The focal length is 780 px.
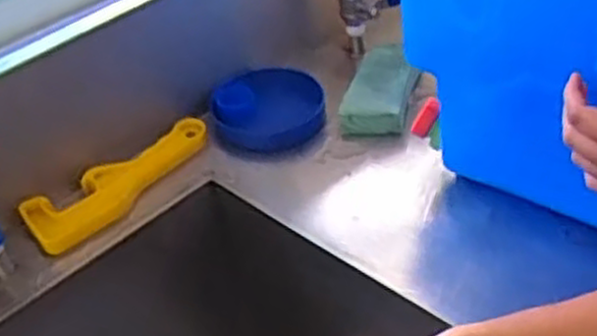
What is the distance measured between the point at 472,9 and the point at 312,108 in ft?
0.972

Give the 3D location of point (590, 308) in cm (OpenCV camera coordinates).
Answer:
(14.3, 6.9, 36.4)

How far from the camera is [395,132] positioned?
0.836 metres

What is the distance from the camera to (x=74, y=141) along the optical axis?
85.9 centimetres

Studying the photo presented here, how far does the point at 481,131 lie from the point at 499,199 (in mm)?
89

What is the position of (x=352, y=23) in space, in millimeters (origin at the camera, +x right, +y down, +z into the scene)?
(66, -169, 943)

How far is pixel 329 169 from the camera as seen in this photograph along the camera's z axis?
81.9cm

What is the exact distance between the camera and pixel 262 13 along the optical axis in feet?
3.009

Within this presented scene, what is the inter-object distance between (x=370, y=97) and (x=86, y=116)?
11.52 inches

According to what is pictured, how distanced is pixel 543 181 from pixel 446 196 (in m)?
0.117

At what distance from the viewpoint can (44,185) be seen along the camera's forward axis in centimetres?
83.4

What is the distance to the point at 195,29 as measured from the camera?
0.899 m

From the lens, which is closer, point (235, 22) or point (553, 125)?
point (553, 125)

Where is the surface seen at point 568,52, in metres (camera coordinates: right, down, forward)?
(0.201, -0.087, 0.569)

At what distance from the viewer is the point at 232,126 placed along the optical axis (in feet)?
2.804

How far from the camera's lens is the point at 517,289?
25.99 inches

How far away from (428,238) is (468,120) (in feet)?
0.385

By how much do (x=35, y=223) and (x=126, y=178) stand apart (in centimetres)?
9.7

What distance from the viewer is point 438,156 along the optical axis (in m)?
0.781
